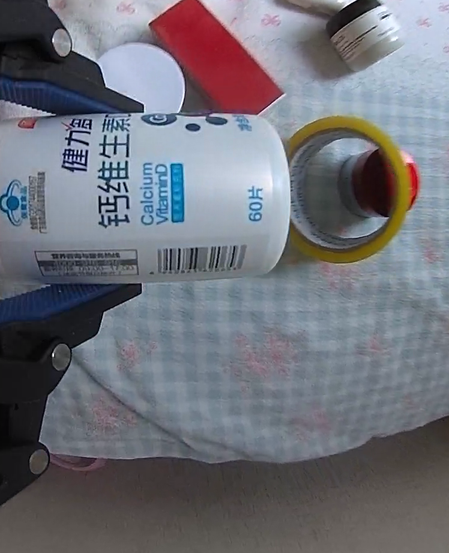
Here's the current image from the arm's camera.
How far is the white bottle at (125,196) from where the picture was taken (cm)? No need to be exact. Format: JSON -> {"estimate_cm": 8}
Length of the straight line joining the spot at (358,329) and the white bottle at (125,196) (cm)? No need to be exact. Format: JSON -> {"estimate_cm": 28}
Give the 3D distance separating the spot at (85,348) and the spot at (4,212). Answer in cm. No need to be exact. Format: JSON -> {"estimate_cm": 24}
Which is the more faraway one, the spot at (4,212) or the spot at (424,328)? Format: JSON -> {"estimate": "spot at (424,328)"}
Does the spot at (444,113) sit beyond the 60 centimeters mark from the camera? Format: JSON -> {"estimate": false}
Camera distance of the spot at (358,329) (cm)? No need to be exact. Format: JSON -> {"estimate_cm": 32}
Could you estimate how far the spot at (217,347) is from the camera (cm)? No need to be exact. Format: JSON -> {"estimate_cm": 31}
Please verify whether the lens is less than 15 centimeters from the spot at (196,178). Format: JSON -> {"estimate": true}
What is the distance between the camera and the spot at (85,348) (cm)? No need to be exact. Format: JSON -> {"estimate_cm": 29}
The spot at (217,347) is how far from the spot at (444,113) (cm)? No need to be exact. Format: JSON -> {"estimate_cm": 30}
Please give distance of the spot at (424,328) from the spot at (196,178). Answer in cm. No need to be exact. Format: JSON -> {"estimate_cm": 32}
